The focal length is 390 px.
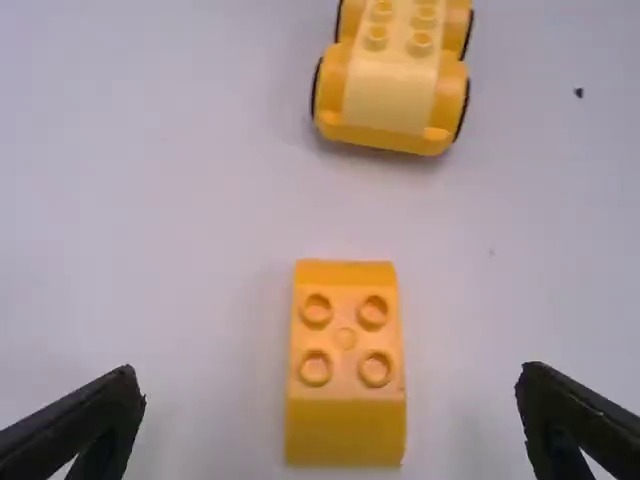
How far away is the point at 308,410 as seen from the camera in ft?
0.338

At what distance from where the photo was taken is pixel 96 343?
0.130 metres

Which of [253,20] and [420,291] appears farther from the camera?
[253,20]

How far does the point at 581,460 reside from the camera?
0.080m

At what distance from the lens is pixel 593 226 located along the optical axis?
152mm

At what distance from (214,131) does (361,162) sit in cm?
6.8

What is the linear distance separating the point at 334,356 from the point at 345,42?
12.4 cm

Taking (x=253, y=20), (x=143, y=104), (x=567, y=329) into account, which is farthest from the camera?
(x=253, y=20)

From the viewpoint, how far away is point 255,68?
0.638 ft

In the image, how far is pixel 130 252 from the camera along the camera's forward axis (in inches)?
5.74

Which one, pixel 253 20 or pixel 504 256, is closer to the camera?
pixel 504 256

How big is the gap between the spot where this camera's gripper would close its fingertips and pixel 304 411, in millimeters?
15

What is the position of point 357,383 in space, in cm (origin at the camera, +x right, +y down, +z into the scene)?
(0.8, 3.7, 10.4)

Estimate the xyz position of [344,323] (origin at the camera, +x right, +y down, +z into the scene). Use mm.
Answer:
(4, 23, 111)

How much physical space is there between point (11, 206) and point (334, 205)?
0.130m

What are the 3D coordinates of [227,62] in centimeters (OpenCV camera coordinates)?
(-5.1, -9.2, 19.7)

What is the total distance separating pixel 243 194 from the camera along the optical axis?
0.520 ft

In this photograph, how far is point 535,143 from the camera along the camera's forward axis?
17.2 cm

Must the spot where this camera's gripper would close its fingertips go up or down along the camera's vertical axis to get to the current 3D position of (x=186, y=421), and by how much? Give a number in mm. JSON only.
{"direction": "down", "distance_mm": 20}

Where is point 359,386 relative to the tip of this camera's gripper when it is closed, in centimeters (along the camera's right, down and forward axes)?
(0.8, 0.4, 0.9)

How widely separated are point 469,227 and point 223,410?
4.31 inches

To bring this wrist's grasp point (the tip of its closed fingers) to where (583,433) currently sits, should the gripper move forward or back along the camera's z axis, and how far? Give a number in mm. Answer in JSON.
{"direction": "back", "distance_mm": 24}

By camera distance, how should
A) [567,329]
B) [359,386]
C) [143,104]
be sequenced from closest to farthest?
[359,386] → [567,329] → [143,104]

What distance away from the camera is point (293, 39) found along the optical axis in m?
0.205

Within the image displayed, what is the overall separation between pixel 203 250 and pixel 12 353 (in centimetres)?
6.9

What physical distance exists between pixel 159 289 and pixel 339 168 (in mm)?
85

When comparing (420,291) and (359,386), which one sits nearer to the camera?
(359,386)
